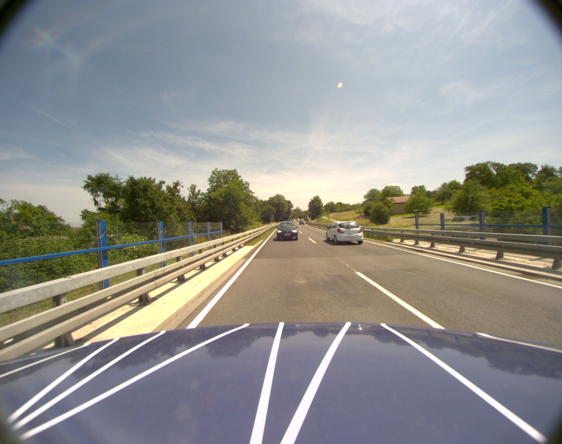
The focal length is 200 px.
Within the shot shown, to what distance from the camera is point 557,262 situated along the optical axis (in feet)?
15.7

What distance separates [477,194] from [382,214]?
17396 millimetres

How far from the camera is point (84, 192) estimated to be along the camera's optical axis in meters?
20.7

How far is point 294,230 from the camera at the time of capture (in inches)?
693

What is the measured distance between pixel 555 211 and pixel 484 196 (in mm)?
35086

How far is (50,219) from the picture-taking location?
47657mm

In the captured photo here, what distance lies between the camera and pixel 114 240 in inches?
674

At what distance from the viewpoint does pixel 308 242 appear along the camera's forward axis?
1706 centimetres

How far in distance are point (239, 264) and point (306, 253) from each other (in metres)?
4.57

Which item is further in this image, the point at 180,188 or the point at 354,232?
the point at 180,188

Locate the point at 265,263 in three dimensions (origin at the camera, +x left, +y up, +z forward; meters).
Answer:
(0.69, -1.61, 8.04)

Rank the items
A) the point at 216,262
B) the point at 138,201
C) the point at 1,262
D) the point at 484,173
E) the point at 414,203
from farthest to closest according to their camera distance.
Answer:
the point at 484,173 > the point at 414,203 > the point at 138,201 > the point at 1,262 > the point at 216,262

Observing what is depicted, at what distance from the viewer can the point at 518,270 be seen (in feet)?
19.6

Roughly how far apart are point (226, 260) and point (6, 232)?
13893 millimetres

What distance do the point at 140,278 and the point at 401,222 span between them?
55197 millimetres

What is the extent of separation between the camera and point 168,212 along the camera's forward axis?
861 inches

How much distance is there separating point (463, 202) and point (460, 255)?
46889mm

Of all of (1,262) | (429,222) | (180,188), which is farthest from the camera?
(429,222)

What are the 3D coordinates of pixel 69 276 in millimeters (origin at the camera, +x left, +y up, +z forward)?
(12617, -3136, 11731)

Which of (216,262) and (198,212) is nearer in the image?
(216,262)

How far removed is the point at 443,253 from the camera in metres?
9.09

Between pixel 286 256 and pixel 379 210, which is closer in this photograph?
pixel 286 256

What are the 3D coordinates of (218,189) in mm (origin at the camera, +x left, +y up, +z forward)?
(10610, 5734, 32841)
